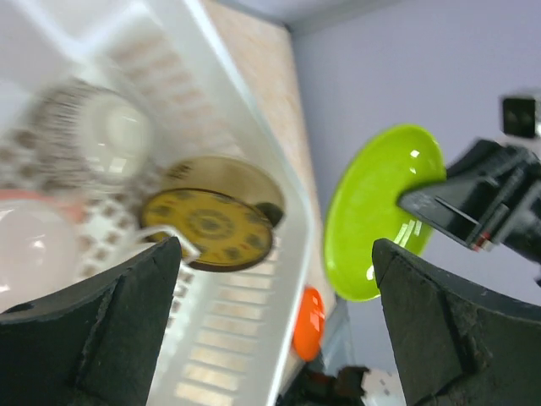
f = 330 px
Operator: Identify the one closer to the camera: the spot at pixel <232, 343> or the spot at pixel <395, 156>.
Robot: the spot at pixel <395, 156>
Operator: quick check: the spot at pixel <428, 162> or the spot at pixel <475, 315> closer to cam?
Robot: the spot at pixel <475, 315>
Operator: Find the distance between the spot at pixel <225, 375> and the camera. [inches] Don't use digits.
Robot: fifteen inches
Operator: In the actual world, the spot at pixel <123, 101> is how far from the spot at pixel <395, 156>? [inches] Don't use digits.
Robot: ten inches
